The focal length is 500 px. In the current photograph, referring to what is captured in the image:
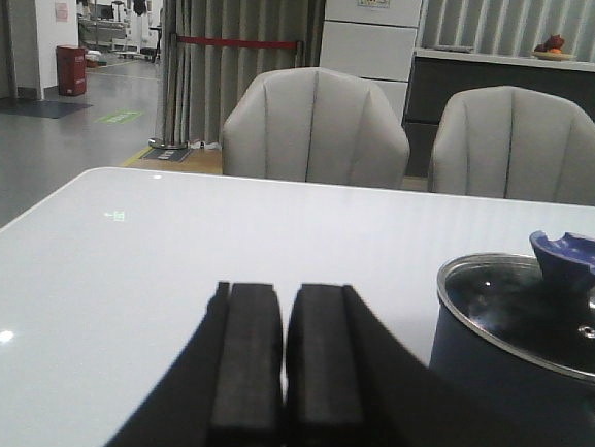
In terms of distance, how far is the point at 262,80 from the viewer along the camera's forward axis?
133.2 centimetres

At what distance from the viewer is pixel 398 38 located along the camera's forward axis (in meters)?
2.939

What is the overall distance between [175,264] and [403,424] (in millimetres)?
531

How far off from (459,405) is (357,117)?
129.7 centimetres

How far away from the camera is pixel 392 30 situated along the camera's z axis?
292.6 centimetres

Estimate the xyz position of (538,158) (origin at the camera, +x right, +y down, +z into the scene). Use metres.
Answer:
(0.629, -0.170, 1.332)

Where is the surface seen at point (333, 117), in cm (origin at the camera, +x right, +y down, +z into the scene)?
(9.7, -28.5, 134.4)

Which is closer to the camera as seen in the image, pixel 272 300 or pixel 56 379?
pixel 272 300

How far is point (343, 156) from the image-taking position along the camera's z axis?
52.99 inches

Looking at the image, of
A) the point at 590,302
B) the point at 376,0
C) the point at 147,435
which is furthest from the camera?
the point at 376,0

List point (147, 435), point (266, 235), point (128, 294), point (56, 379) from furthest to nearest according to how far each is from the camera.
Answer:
point (266, 235) > point (128, 294) > point (56, 379) > point (147, 435)

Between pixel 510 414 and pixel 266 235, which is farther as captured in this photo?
pixel 266 235

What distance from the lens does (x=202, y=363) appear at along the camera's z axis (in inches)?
3.20

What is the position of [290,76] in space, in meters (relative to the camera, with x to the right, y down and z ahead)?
(-0.019, -0.396, 1.352)

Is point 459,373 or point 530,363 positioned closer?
point 530,363

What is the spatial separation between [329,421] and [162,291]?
0.466 metres

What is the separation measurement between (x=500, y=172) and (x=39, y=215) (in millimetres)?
1126

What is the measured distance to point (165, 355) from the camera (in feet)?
1.398

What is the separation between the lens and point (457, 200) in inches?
35.48

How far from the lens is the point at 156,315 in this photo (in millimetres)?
478

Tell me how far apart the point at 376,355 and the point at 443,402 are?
14 mm

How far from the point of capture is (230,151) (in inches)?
49.49

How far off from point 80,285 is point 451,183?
0.988 meters
